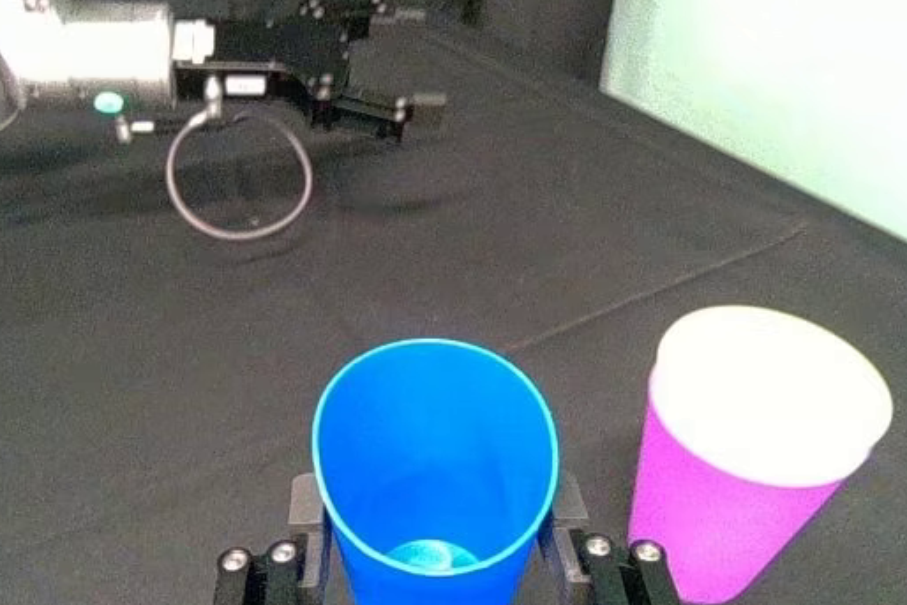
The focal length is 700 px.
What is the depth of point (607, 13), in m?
0.822
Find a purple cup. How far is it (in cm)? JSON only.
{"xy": [768, 411], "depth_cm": 20.0}
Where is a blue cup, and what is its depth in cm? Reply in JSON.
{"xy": [436, 448], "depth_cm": 20.5}
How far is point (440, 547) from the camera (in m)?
0.227
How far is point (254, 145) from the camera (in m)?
0.545
